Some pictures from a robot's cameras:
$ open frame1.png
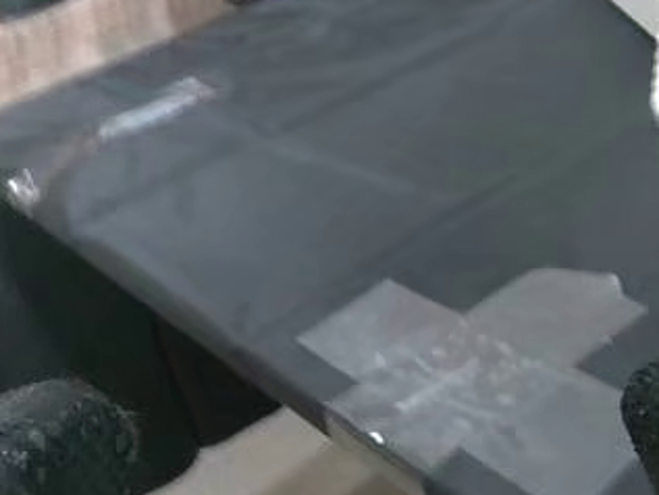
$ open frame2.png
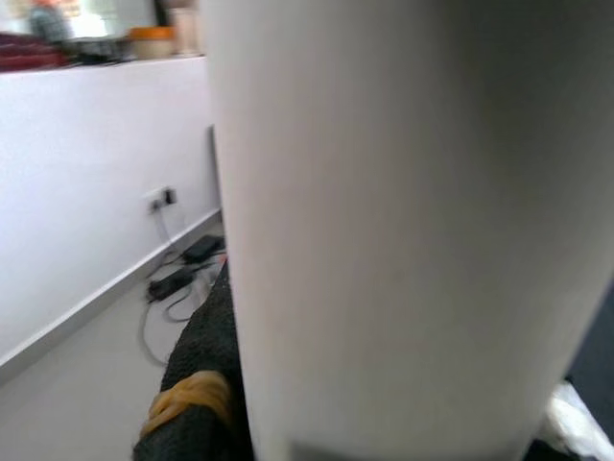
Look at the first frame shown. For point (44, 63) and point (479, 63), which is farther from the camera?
Point (44, 63)
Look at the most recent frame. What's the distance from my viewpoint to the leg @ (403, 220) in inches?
2.2 inches
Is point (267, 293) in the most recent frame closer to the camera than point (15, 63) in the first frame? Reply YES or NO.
YES
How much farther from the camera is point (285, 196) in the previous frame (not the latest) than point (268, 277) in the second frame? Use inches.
16.8 inches
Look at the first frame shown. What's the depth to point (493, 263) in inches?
15.1 inches
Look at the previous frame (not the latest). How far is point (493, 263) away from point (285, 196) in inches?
5.9 inches
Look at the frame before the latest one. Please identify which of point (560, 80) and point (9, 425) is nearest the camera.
Point (9, 425)
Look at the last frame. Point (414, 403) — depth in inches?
2.5 inches
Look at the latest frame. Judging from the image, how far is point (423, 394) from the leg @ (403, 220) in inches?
1.2 inches
